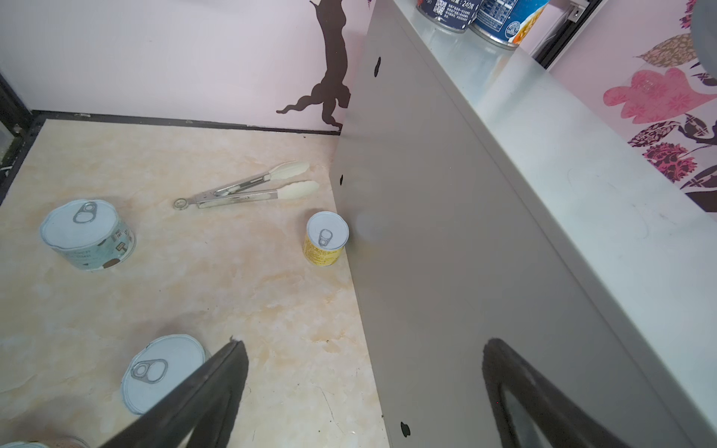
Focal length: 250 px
Q: is the camera less than 400 millimeters away from the spot at column 471, row 129
A: Yes.
Q: Which lies at the greater depth: the spot at column 249, row 39 or the spot at column 347, row 85?
A: spot at column 347, row 85
Q: I want to know how far the spot at column 449, row 365 is from the camera. (Unit: millimetres) Digits only.
A: 230
Q: What's the 3D distance the spot at column 347, row 85 to the spot at column 249, row 39, in millimetres? Digits only.
A: 240
Q: I want the one farther from the camera, the spot at column 173, row 246 or the spot at column 621, row 425.
A: spot at column 173, row 246
